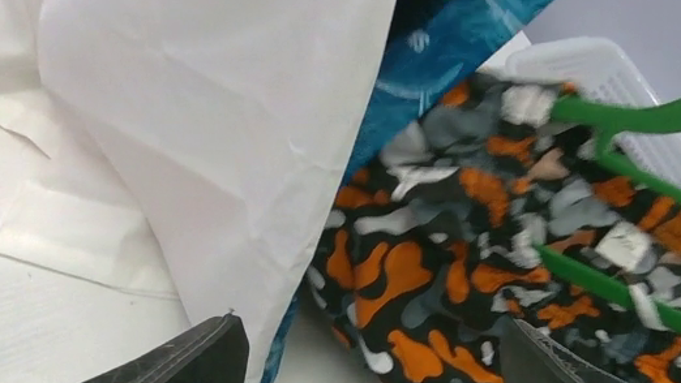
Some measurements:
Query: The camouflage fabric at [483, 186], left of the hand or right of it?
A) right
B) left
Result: A) right
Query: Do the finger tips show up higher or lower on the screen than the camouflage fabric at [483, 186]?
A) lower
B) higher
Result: A) lower
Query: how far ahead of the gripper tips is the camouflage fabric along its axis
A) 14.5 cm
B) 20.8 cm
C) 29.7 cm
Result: A) 14.5 cm
